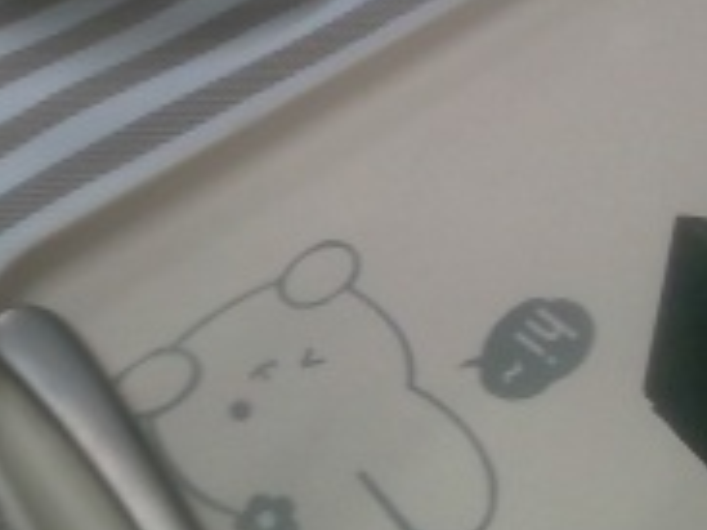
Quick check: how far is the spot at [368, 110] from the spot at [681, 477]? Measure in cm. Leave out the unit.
11.3
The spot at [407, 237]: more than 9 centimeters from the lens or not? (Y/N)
Y
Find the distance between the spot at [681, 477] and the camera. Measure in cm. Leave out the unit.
19.3
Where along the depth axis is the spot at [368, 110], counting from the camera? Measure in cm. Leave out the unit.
23.1
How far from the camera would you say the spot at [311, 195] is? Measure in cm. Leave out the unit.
21.5
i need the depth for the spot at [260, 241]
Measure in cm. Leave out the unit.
20.6
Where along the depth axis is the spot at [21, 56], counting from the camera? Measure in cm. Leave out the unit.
22.8
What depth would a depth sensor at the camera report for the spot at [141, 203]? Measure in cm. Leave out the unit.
19.9
